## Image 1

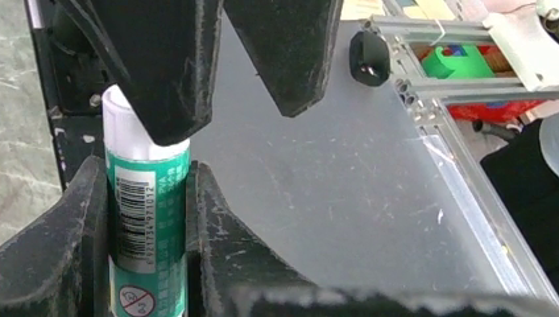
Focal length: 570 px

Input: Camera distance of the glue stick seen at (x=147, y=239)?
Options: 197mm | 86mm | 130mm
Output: 130mm
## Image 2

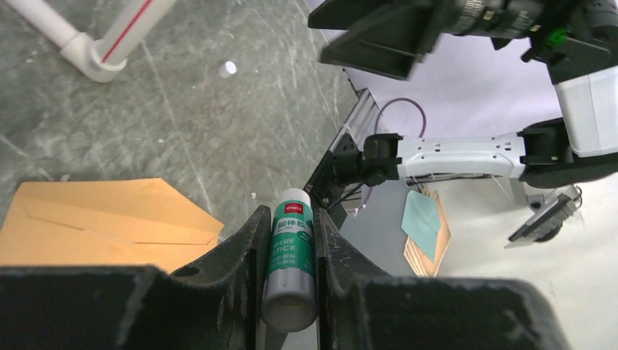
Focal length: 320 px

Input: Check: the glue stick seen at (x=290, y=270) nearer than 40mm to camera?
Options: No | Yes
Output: No
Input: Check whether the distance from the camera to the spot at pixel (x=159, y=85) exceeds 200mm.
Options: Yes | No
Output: Yes
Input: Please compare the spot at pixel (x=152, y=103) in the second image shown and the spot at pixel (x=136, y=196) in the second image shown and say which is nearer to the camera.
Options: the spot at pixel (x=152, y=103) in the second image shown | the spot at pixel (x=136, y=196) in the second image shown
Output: the spot at pixel (x=136, y=196) in the second image shown
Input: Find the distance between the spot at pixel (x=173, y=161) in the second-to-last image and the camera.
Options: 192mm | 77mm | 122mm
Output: 122mm
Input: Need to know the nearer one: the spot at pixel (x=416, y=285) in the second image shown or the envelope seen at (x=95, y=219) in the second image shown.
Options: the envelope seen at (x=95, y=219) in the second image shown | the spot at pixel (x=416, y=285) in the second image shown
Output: the spot at pixel (x=416, y=285) in the second image shown
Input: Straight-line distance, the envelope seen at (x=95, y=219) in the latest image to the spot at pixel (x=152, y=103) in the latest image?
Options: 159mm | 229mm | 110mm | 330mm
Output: 159mm
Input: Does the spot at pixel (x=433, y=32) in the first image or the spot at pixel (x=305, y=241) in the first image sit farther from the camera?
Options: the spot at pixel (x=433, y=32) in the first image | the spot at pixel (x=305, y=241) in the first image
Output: the spot at pixel (x=433, y=32) in the first image
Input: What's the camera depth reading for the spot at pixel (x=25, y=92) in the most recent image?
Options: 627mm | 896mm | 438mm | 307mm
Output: 307mm
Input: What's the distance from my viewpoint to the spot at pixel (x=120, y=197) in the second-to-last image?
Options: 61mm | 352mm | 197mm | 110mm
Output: 110mm
